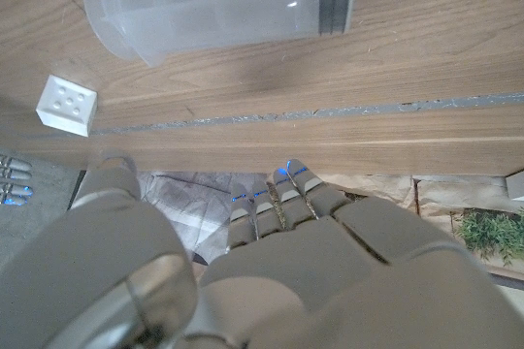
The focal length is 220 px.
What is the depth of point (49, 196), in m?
0.779
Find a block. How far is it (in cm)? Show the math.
Pixel: (66, 102)
Edges: (59, 129), (74, 84)
Size in pixels = √((74 − 59)² + (129 − 84)²) = 47 px
True size ≈ 6.6 cm
Distance from the camera = focal length × true size ÷ size in pixels = 220 × 6.6 ÷ 47 = 30.9 cm
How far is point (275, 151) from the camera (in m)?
0.458
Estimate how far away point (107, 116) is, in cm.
40.0
